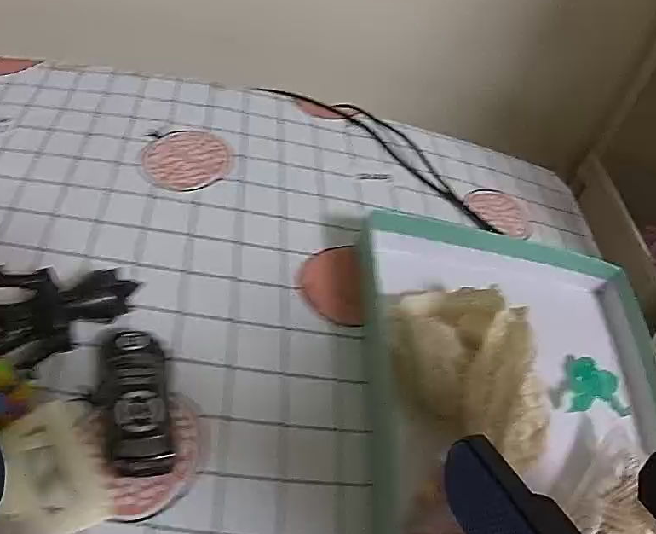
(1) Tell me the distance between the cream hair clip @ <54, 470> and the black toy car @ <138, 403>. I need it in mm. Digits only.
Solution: 46
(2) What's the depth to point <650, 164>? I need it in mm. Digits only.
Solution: 576
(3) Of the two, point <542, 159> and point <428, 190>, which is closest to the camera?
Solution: point <428, 190>
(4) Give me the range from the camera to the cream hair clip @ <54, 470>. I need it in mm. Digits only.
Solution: 174
